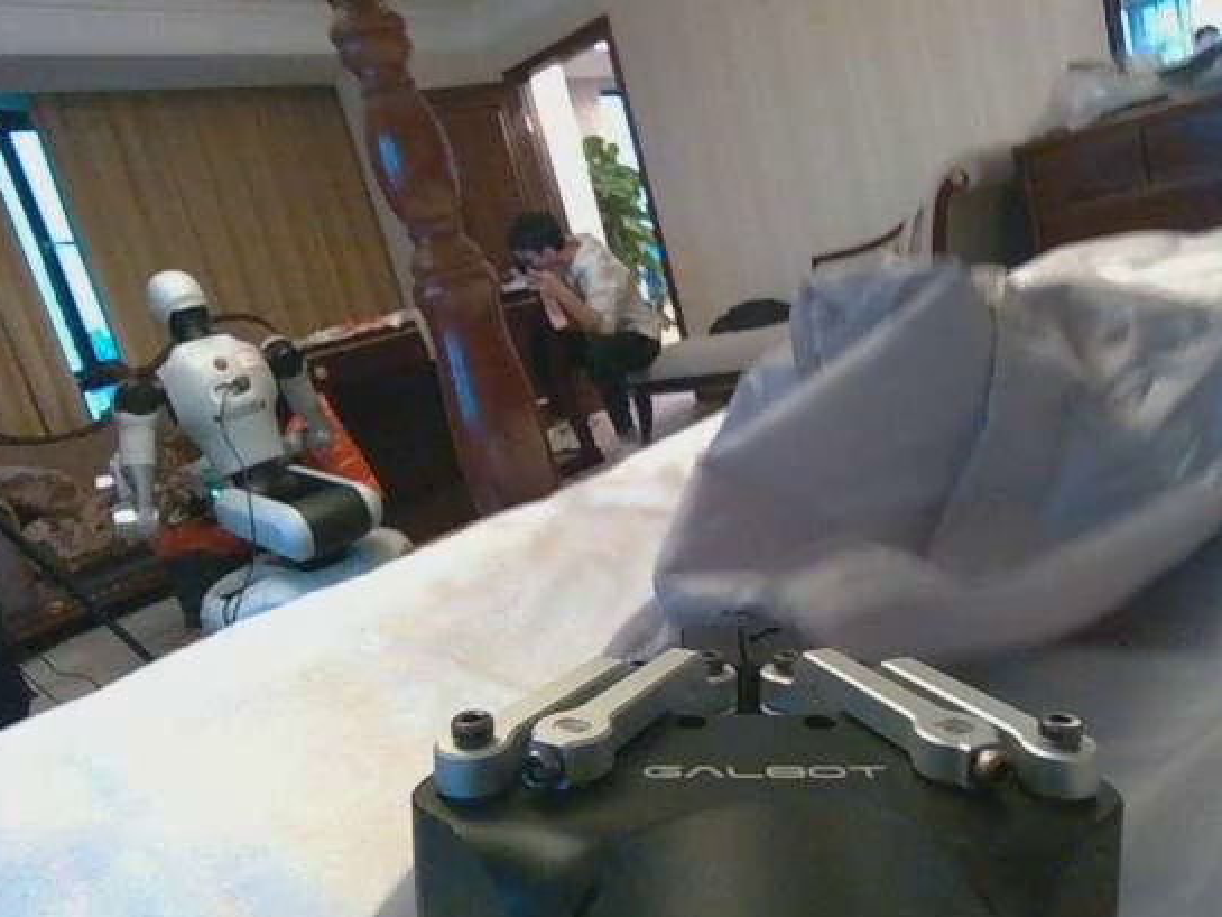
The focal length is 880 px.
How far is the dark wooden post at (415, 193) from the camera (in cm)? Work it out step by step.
Physical size ~ 7.3 cm
Endpoints: (388, 202), (457, 180)
Size in the image = sqrt((457 - 388)**2 + (202 - 180)**2) = 72 px
Distance = focal length * physical size / size in the image = 880 * 7.3 / 72 = 89.2 cm
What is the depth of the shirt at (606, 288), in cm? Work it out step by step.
Physical size ~ 45.3 cm
Endpoints: (579, 248), (638, 333)
Size in the image = sqrt((638 - 579)**2 + (333 - 248)**2) = 103 px
Distance = focal length * physical size / size in the image = 880 * 45.3 / 103 = 387.0 cm
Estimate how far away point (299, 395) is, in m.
2.773
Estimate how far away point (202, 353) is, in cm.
246.0
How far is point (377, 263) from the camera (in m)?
5.439
